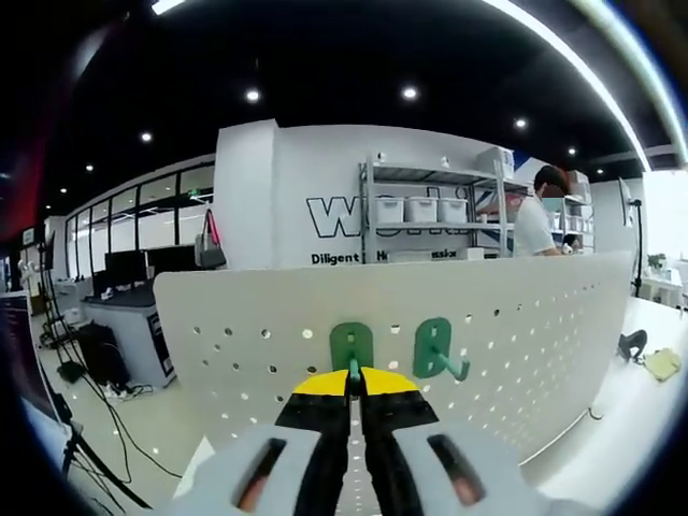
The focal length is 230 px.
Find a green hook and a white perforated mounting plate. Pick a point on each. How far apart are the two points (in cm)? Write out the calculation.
Green hook: at (352, 346), depth ≈ 12.7 cm
White perforated mounting plate: at (517, 323), depth ≈ 13.8 cm
Difference across the image ≈ 13.0 cm
Depth difference = 13.8 - 12.7 = 1.1 cm
Distance = sqrt(difference across the image^2 + depth difference^2) = sqrt(13.0^2 + 1.1^2) = 13.0 cm
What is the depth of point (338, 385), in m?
0.092
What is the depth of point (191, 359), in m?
0.123
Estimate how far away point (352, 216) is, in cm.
253.6
